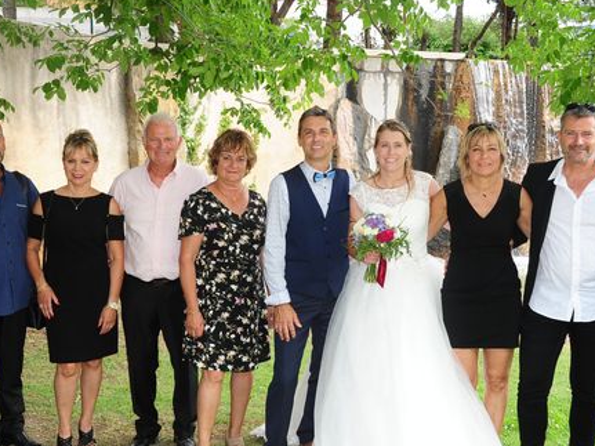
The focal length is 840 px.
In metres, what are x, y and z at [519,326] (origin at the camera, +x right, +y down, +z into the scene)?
(1.21, 0.56, 4.57)

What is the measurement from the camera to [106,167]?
11.4 meters

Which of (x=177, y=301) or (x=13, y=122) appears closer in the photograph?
(x=177, y=301)

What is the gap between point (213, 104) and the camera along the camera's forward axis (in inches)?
528

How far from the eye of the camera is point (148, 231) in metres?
4.87

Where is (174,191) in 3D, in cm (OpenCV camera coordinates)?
(-71, -18, 492)

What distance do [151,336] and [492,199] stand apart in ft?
7.02

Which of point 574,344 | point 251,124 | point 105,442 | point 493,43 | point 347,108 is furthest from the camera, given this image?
point 493,43

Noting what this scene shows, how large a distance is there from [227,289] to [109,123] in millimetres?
7444

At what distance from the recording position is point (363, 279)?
4.62m

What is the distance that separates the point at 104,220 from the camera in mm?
4770

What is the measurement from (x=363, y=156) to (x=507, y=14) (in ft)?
23.6

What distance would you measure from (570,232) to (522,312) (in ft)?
1.72

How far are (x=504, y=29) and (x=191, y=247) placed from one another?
17727 millimetres

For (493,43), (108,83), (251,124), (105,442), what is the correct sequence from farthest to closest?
(493,43), (108,83), (251,124), (105,442)

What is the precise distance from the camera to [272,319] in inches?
182

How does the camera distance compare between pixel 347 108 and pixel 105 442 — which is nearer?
pixel 105 442

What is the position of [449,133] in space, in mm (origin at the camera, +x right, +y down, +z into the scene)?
(2839, -1676, 15868)

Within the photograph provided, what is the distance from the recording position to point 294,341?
4.58m

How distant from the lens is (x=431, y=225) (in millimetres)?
4689

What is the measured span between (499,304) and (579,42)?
7.57 ft

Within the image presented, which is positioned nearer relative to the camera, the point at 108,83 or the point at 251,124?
the point at 251,124

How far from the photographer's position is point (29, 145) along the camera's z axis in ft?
33.5
